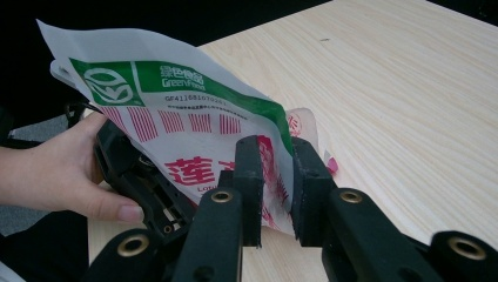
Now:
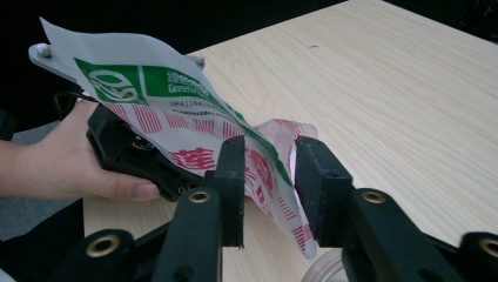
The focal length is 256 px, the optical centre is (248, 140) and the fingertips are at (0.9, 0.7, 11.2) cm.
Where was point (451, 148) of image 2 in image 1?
[474, 149]
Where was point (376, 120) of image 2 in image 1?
[392, 118]
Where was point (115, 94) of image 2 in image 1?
[110, 95]
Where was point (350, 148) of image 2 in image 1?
[364, 148]
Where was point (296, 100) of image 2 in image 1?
[307, 97]
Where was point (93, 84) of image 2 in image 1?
[89, 85]
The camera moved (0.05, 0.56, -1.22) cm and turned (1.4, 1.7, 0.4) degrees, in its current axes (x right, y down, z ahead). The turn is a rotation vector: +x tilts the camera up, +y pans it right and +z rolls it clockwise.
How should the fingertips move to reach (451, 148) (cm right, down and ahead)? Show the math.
Match in image 1: (474, 149)
Lens distortion: small
Corrected for the turn = (474, 149) rotated by (-1.4, -1.7, -0.4) degrees = (461, 153)
Disparity in x = 461 - 451 = 10 px
Pixels from centre = 461 - 248 = 213 px
Depth = (focal length · move right - pixels from centre · move ahead) / disparity = (256 · 0.05 - 213 · (-1.22)) / 10 = (12.8 - (-259.86)) / 10 = 272.66 / 10 = 27.3 cm
Right of the camera ≈ 21.9 cm
Down from the camera ≈ 0.9 cm
Offset = (right, down, depth) - fingertips = (21.9, 0.9, 27.3) - (0.9, 0.7, 11.2) = (21.0, 0.2, 16.1) cm
Between the fingers? no
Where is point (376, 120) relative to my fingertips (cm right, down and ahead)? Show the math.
Match in image 1: (392, 118)
Lens distortion: small
Corrected for the turn = (392, 118) rotated by (-1.4, -1.7, -0.4) degrees = (382, 124)
Disparity in x = 382 - 376 = 6 px, too small to triangulate
Estimated depth ≈ 30.5 cm
Right of the camera = (x - centre x) · depth / focal length = (376 - 248) · 30.5 / 256 = 15.2 cm
Down from the camera = (y - centre y) · depth / focal length = (120 - 140) · 30.5 / 256 = -2.4 cm
Offset = (right, down, depth) - fingertips = (15.2, -2.4, 30.5) - (0.9, 0.7, 11.2) = (14.3, -3.1, 19.3) cm
Between the fingers? no
